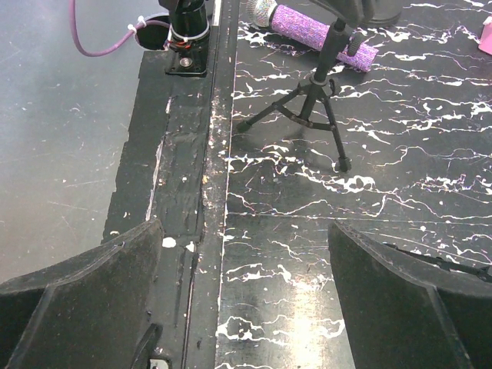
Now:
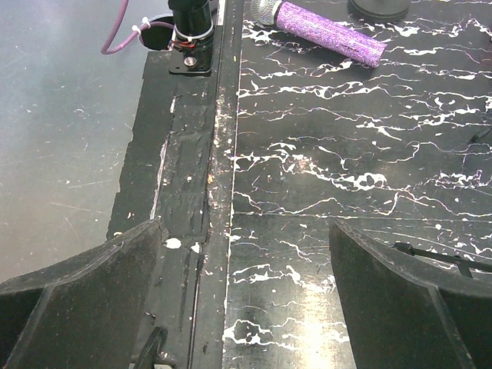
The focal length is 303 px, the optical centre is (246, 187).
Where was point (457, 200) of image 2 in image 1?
[441, 203]
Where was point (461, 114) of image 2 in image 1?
[448, 119]
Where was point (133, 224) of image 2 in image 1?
[131, 224]
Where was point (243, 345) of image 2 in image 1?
[235, 341]
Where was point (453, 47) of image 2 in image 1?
[442, 53]
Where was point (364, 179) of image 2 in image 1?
[354, 182]
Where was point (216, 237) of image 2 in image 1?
[210, 237]
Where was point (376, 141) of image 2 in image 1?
[366, 145]
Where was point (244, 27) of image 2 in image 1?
[239, 28]
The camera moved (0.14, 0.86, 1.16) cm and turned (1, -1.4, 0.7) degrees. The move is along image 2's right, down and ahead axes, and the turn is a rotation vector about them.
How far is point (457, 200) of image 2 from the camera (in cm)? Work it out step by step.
Same point in image 1: (441, 203)
Lens distortion: small
With the camera's turn undone = (441, 203) rotated by (-1, 1.4, -0.7) degrees = (452, 206)
Parallax in y = 206 - 200 = 6 px, too small to triangulate
Estimated depth: about 38.3 cm
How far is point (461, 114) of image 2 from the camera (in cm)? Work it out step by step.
Same point in image 1: (448, 119)
Lens distortion: small
With the camera's turn undone = (448, 119) rotated by (-1, 1.4, -0.7) degrees = (457, 121)
Parallax in y = 121 - 114 = 7 px, too small to triangulate
Estimated depth: about 44.3 cm
